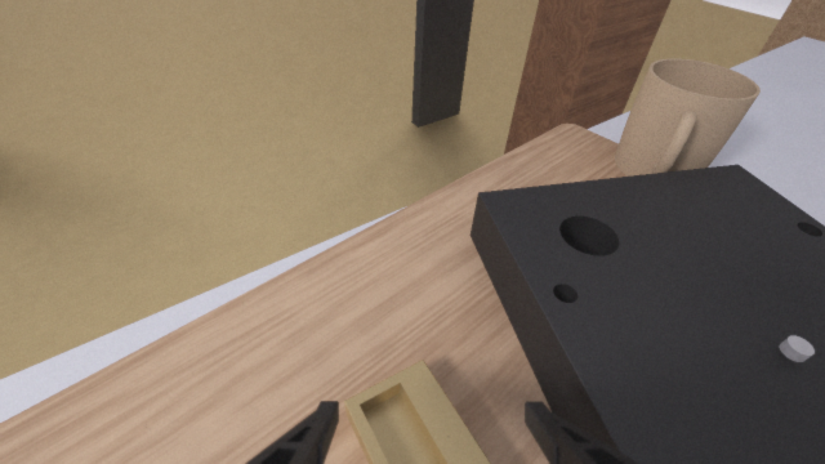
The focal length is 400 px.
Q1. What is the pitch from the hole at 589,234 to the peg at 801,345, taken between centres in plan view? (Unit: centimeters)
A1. 10.8

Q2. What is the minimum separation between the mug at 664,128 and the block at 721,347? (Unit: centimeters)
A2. 0.8

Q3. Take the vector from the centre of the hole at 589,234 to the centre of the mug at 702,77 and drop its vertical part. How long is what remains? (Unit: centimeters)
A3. 18.7

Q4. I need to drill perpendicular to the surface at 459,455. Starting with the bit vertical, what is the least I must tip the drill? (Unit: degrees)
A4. 0

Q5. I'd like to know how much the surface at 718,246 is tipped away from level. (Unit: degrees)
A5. 0

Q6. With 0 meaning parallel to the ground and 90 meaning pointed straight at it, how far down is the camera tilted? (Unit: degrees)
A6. 43

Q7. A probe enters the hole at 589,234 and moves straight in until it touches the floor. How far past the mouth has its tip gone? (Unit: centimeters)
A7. 2.3

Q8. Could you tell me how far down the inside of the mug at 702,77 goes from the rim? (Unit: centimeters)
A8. 8.2

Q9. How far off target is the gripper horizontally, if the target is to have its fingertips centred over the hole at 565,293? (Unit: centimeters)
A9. 10.6

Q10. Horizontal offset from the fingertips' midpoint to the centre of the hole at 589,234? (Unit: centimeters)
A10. 15.9

